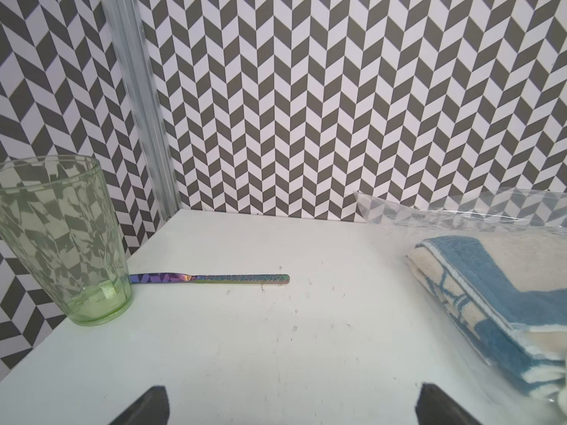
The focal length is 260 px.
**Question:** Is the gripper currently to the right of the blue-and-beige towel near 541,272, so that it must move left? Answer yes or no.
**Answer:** No.

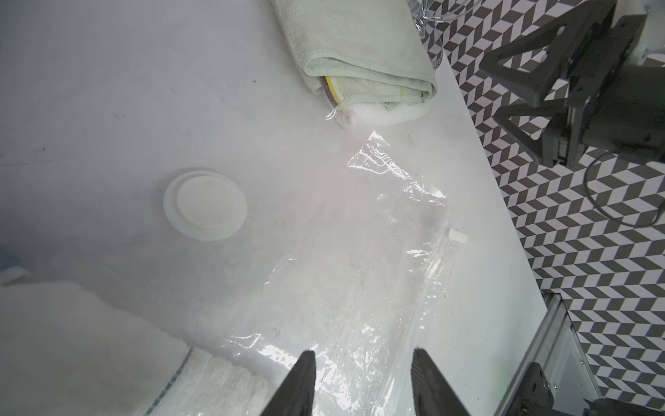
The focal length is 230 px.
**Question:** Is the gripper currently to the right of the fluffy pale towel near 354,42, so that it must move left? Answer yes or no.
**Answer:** No.

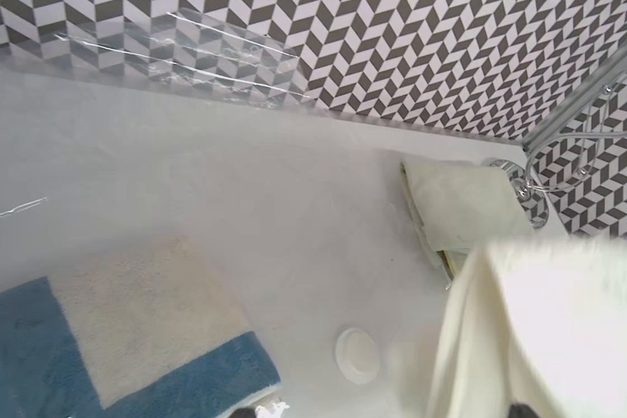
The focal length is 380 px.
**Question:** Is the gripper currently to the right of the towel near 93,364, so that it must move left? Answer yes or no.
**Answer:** Yes.

